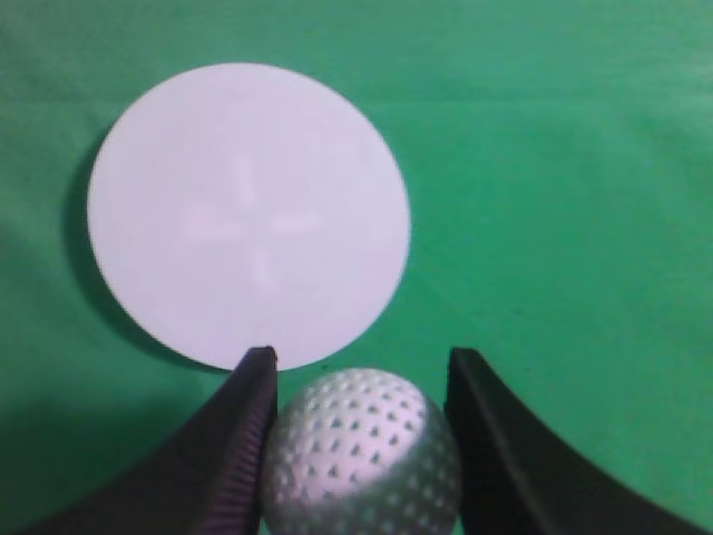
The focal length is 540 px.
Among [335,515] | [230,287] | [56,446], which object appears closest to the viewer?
[335,515]

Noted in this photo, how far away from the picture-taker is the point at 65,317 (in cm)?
22.8

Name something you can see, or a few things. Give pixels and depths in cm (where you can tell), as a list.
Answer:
- ball (362, 451): 8.9 cm
- plate (247, 214)

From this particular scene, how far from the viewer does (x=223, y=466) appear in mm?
74

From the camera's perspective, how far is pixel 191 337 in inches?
8.45

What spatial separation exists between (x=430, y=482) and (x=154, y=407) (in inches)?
6.81

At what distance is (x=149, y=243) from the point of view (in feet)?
0.690

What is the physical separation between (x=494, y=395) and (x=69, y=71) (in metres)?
0.205

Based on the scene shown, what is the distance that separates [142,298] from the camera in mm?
214

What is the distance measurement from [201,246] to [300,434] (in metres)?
0.130

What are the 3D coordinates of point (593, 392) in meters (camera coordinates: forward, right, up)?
(0.232, 0.098, -0.059)

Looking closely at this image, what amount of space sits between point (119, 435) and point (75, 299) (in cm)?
6.1

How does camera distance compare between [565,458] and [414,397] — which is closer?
[565,458]

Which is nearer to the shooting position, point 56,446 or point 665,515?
point 665,515

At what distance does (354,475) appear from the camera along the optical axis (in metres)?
0.087

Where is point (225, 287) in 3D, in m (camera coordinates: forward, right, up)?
(0.211, -0.052, -0.014)

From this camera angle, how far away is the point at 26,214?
21.9 centimetres

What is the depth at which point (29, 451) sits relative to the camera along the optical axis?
0.242m
